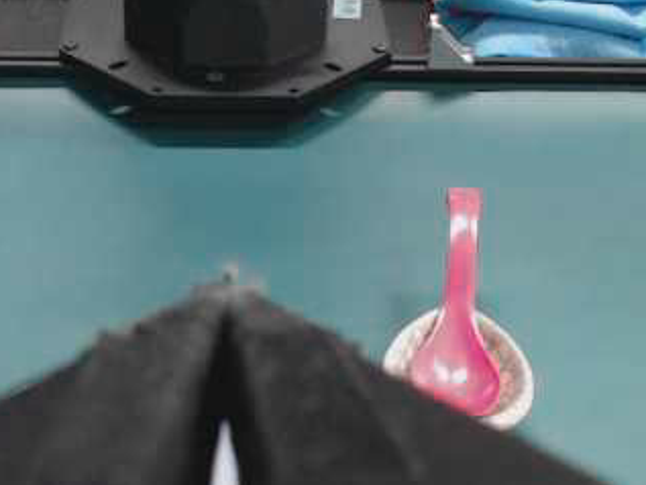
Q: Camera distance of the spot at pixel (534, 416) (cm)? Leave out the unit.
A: 52.0
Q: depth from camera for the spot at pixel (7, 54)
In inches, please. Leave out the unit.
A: 30.5
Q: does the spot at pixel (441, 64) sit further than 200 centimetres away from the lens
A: no
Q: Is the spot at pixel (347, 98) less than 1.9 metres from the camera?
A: yes
